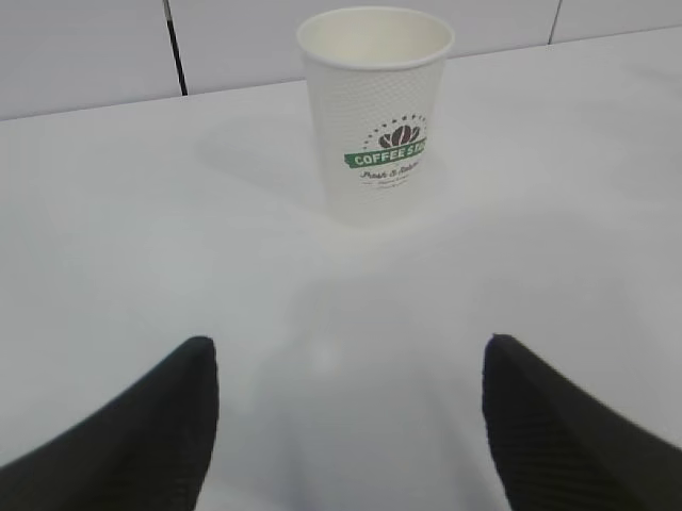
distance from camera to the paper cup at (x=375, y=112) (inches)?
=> 10.9 inches
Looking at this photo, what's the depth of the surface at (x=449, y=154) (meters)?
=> 0.417 meters
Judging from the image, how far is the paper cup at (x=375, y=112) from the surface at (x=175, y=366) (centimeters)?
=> 20.7 centimeters
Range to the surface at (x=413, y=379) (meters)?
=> 0.256 meters
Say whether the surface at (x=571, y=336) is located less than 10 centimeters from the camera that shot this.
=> nope
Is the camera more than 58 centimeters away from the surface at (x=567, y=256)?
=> nope
